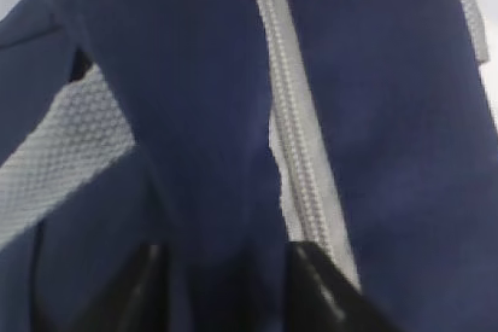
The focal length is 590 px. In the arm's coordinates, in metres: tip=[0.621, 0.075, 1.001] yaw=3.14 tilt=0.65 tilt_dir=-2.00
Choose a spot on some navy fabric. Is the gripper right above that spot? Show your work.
Navy fabric: at (224, 263)
Spot straight below the gripper: (230, 304)
Error right in the image ≈ -0.004 m
Error up in the image ≈ 0.008 m
Image right, in the arm's axes = (cos(yaw), sin(yaw)) = (cos(3.14), sin(3.14)) = (-1.000, 0.002)
Image up, in the arm's axes = (-sin(yaw), cos(yaw)) = (-0.002, -1.000)
Move = error right × image right + error up × image up = -0.004 × (-1.000, 0.002) + 0.008 × (-0.002, -1.000) = (0.004, -0.008) m
Target = tip + move = (0.621, 0.075) + (0.004, -0.008) = (0.625, 0.067) m
Length of the move = √(0.004² + (-0.008)²) = 0.009 m
Lined up (within 0.02 m)? 0.009 < 0.02, so yes
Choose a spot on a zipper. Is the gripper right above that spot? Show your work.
Zipper: at (294, 124)
Spot straight below the gripper: (230, 304)
Error right in the image ≈ 0.012 m
Error up in the image ≈ 0.037 m
Image right, in the arm's axes = (cos(yaw), sin(yaw)) = (cos(3.14), sin(3.14)) = (-1.000, 0.002)
Image up, in the arm's axes = (-sin(yaw), cos(yaw)) = (-0.002, -1.000)
Move = error right × image right + error up × image up = 0.012 × (-1.000, 0.002) + 0.037 × (-0.002, -1.000) = (-0.012, -0.037) m
Target = tip + move = (0.621, 0.075) + (-0.012, -0.037) = (0.609, 0.038) m
Length of the move = √((-0.012)² + (-0.037)²) = 0.039 m
Lined up (within 0.02 m)? 0.039 ≥ 0.02, so no
